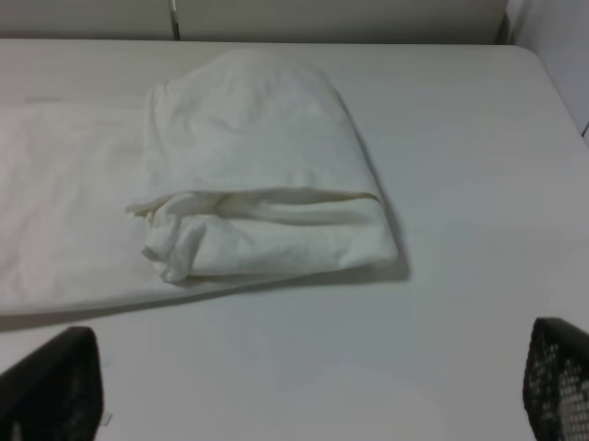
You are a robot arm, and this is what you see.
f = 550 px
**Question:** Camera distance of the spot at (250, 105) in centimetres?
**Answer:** Roughly 55.9 centimetres

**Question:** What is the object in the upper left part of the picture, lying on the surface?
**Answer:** It is a piece of white cloth, partly folded over.

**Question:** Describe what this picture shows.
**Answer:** A partly folded piece of white fabric lies on a pale flat surface, with dark gripper parts showing at the lower left and right edges.

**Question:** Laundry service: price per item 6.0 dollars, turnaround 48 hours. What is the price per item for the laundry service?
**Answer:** The price per item is 6.0 dollars.

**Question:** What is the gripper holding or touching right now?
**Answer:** Nothing.

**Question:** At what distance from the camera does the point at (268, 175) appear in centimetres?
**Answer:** Roughly 48.4 centimetres

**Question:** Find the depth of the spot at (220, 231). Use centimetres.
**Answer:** Roughly 44.5 centimetres

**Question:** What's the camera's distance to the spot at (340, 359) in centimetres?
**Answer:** Roughly 39.3 centimetres

